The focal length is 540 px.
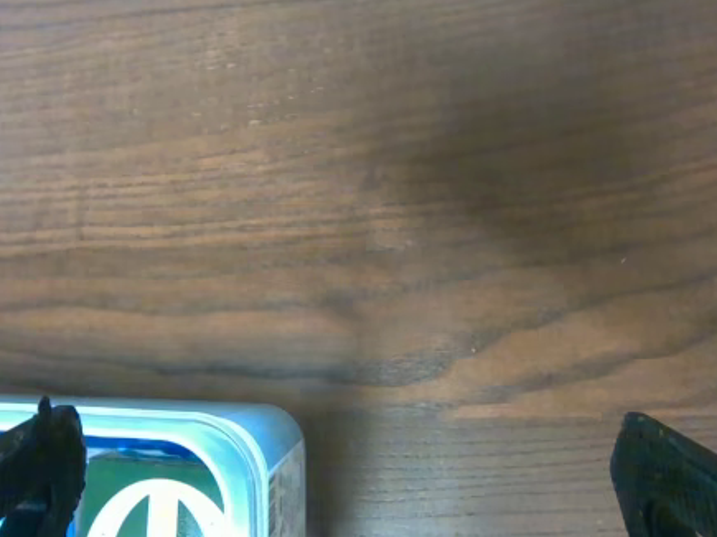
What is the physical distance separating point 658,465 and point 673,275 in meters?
0.16

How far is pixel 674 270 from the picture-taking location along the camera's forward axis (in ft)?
0.71

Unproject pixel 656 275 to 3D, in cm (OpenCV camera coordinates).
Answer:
(12.0, 0.3, 21.6)

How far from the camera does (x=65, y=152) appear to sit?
0.26 metres

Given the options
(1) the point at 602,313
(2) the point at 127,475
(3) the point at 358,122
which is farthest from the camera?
(3) the point at 358,122

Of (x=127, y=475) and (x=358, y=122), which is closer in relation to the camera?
(x=127, y=475)

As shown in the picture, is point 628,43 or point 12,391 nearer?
point 628,43

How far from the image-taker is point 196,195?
249 mm

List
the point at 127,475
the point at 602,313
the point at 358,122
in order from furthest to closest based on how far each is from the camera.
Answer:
the point at 358,122 → the point at 602,313 → the point at 127,475

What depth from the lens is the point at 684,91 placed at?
0.735ft

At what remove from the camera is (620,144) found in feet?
0.74

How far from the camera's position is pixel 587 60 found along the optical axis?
9.11 inches

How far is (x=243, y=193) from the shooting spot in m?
0.25

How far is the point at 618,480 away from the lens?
0.10m

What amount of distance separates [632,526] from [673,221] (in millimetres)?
163

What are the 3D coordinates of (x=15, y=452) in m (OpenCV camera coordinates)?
(-0.050, 0.027, 0.076)

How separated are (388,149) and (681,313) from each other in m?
0.14

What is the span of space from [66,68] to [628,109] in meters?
0.27

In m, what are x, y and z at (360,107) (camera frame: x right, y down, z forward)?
(0.001, -0.074, 0.243)

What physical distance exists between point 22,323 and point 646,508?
0.27 meters

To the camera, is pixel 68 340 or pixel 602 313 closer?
pixel 602 313

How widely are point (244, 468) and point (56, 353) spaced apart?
5.45 inches

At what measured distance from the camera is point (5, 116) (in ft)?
0.89
